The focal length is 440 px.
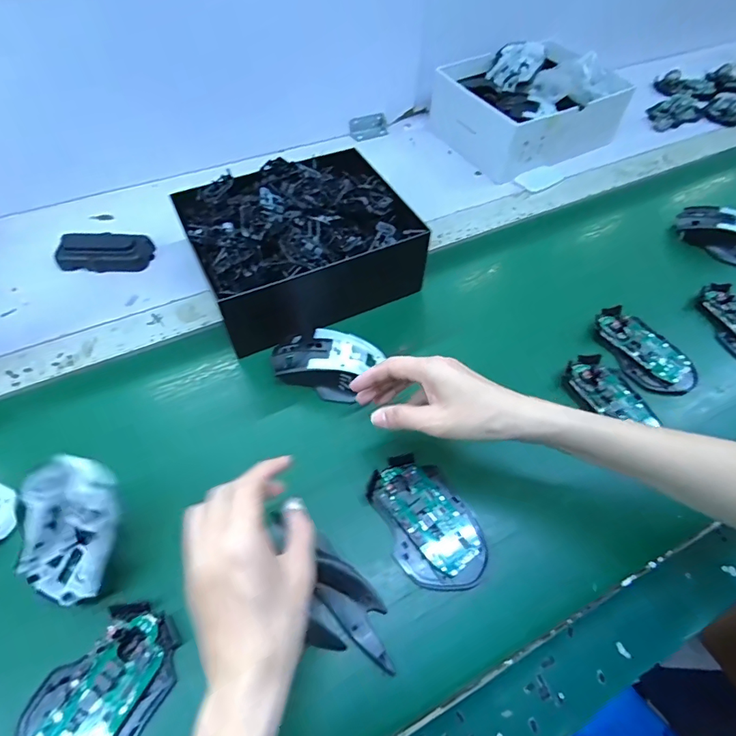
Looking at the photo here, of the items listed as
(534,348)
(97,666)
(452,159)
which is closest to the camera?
(97,666)

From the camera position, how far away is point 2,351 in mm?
457

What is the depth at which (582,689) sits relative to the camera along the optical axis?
1.041 feet

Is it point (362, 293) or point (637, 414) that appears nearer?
point (637, 414)

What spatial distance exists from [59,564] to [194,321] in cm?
25.7

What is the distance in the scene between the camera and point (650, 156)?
71.1cm

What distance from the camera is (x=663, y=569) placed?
0.360m

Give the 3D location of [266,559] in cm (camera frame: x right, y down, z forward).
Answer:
(-6.1, 11.4, 26.4)

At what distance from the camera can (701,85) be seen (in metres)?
0.852

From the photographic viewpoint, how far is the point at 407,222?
47.5 centimetres

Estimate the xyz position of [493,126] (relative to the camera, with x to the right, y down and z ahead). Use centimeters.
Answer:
(17.8, -34.1, 62.5)

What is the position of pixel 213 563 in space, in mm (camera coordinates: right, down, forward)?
(-89, 113, 255)

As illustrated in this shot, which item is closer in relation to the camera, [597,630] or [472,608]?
[597,630]

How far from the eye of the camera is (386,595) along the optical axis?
0.346 meters

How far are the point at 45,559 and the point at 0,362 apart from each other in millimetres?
228

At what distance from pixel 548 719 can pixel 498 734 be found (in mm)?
37

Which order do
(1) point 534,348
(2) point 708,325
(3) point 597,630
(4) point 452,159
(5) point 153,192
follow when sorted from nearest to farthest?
(3) point 597,630
(2) point 708,325
(5) point 153,192
(4) point 452,159
(1) point 534,348

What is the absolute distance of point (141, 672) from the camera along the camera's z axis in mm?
305

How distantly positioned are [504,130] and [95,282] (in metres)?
0.564

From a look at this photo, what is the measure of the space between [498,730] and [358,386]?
0.863ft

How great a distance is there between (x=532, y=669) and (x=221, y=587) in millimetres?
235

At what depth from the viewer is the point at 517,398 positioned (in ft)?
1.055

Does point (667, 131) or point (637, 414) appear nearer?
point (637, 414)
